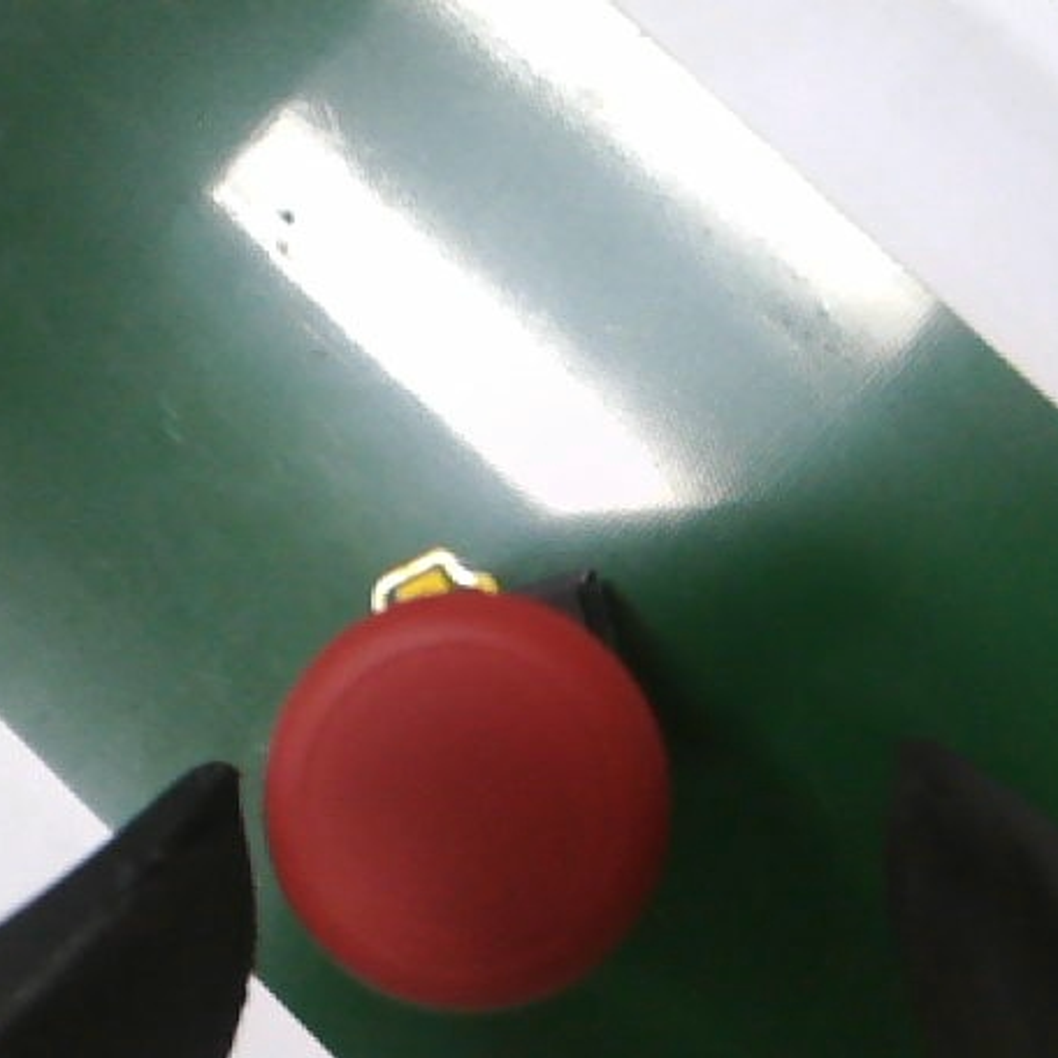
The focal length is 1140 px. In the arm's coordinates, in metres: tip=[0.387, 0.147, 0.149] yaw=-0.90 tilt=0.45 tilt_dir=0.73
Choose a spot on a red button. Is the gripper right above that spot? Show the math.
Red button: pixel (469, 771)
Spot straight below the gripper: (587, 843)
Gap right in the image ≈ -0.009 m
Gap up in the image ≈ 0.010 m
Image right, in the arm's axes = (cos(yaw), sin(yaw)) = (cos(-0.90), sin(-0.90)) = (0.622, -0.783)
Image up, in the arm's axes = (-sin(yaw), cos(yaw)) = (0.783, 0.622)
Move = gap right × image right + gap up × image up = -0.009 × (0.622, -0.783) + 0.010 × (0.783, 0.622) = (0.002, 0.013) m
New position = tip + move = (0.387, 0.147) + (0.002, 0.013) = (0.389, 0.160) m
Distance to move = √(0.002² + 0.013²) = 0.013 m
Lined up (within 0.02 m)? 0.013 < 0.02, so yes
